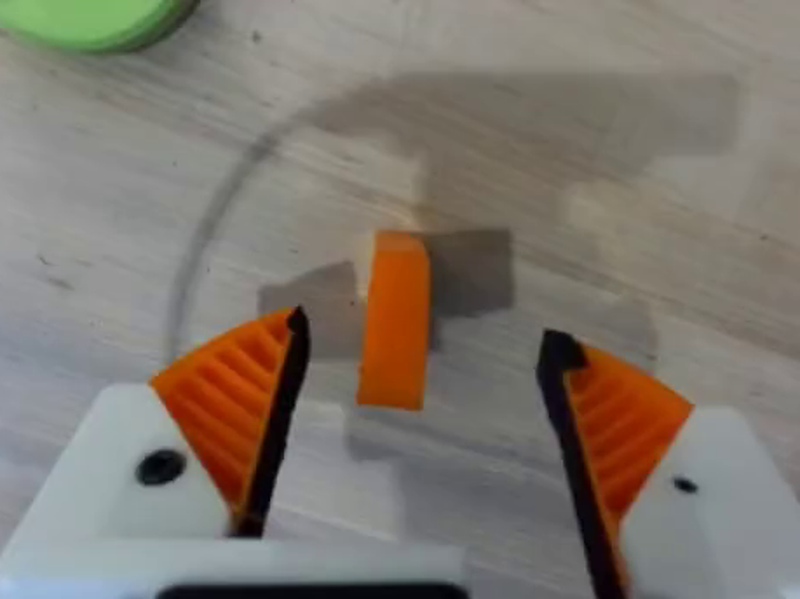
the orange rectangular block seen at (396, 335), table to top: 8.6 cm
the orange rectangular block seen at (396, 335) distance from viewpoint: 19.3 cm
